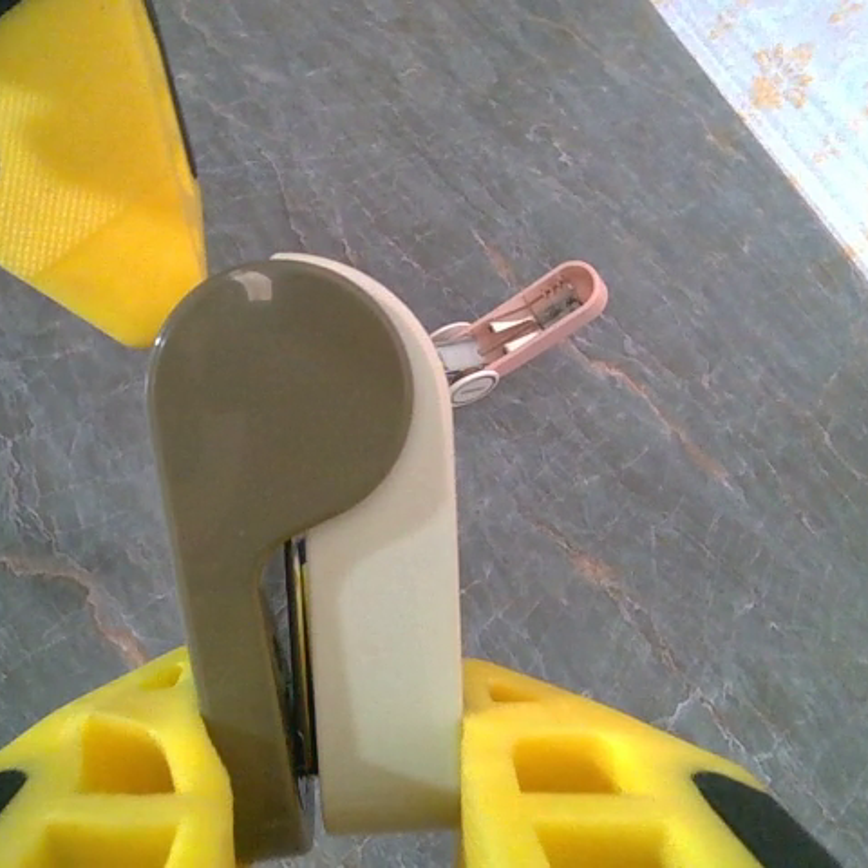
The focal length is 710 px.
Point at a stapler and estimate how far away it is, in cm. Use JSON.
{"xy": [299, 389], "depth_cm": 6.7}
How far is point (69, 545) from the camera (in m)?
0.227
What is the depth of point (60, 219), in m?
0.113
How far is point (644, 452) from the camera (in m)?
0.336
